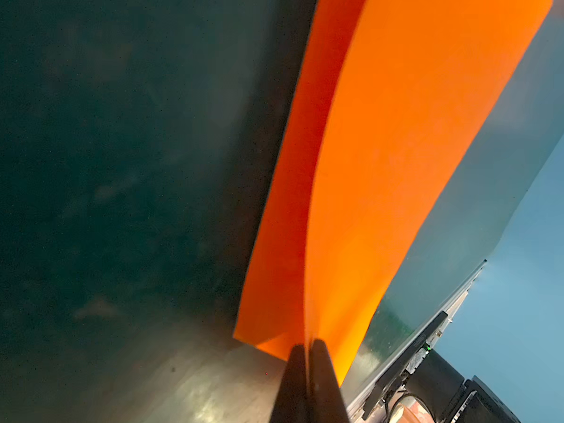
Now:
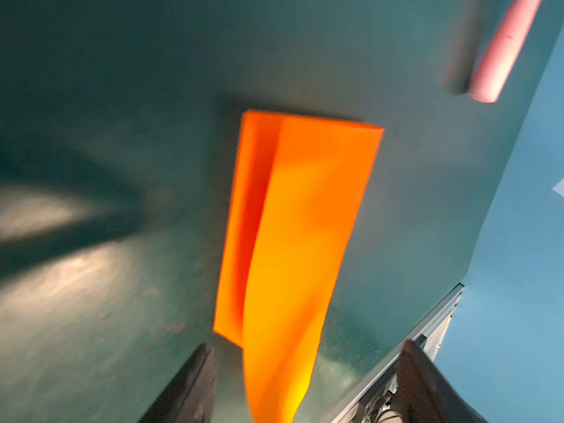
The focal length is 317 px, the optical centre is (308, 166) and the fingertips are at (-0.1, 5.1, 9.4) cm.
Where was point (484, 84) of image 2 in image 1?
out of view
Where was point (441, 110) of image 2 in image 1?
[555, 37]
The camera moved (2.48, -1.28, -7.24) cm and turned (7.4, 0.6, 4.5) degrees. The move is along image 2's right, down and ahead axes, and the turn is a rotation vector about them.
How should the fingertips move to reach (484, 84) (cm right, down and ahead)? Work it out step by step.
Match in image 1: out of view, so can't triangulate
Estimated depth: about 27.0 cm
Right of the camera: about 15.1 cm
Down from the camera: about -6.6 cm
Offset = (right, down, depth) - fingertips = (15.1, -6.6, 27.0) - (-0.1, 5.1, 9.4) = (15.2, -11.7, 17.6) cm
Would the fingertips close on that exact spot? no
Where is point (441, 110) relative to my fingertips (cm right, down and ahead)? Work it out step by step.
Match in image 1: (555, 37)
Lens distortion: small
Corrected for the turn = (555, 37) rotated by (-7.4, -0.6, -4.5) degrees = (530, 66)
Parallax in x = 530 - 441 = 89 px
Pixels from centre = 530 - 308 = 222 px
Depth = (focal length * move right - pixels from centre * move ahead) / parallax = (317 * 2.48 - 222 * (-7.24)) / 89 = (786.16 - (-1607.28)) / 89 = 2393.44 / 89 = 26.9 cm
Right of the camera: about 11.4 cm
Down from the camera: about -4.4 cm
Offset = (right, down, depth) - fingertips = (11.4, -4.4, 26.9) - (-0.1, 5.1, 9.4) = (11.5, -9.5, 17.5) cm
Would the fingertips close on that exact spot? no
